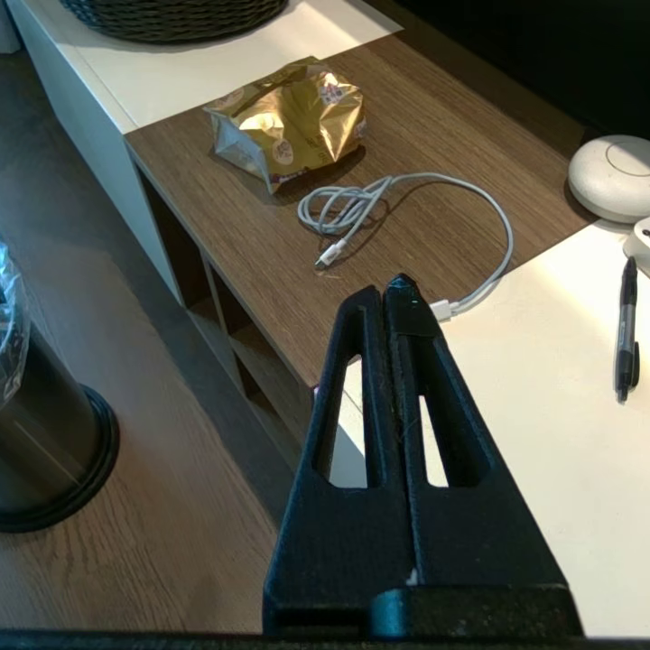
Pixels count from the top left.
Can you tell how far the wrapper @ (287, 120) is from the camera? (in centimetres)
~53.5 centimetres.
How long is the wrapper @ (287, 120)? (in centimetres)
~15.0 centimetres.
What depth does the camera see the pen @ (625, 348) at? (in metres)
~0.448 metres.
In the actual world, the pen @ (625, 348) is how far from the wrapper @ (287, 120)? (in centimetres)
~35.1 centimetres.
